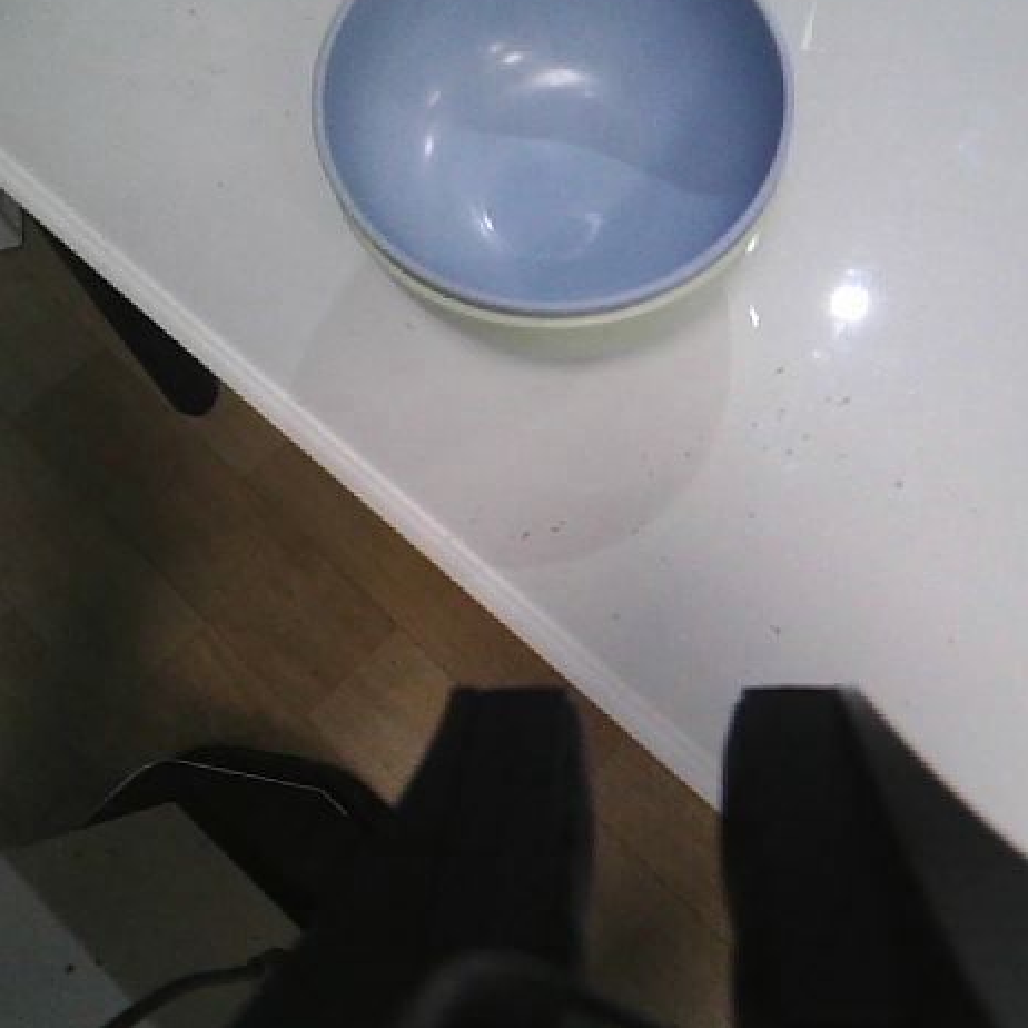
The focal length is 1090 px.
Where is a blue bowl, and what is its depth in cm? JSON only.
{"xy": [552, 139], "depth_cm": 37.6}
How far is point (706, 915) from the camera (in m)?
1.06
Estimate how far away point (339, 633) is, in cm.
123.7
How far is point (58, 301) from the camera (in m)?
1.44
